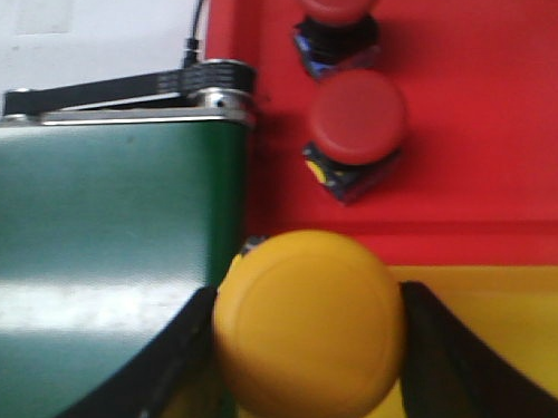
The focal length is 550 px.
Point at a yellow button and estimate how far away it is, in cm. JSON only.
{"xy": [309, 323], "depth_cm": 9.9}
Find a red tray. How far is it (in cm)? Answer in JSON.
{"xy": [526, 31], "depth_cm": 29.8}
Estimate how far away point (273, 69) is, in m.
0.297
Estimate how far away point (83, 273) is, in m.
0.206
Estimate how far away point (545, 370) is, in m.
0.255
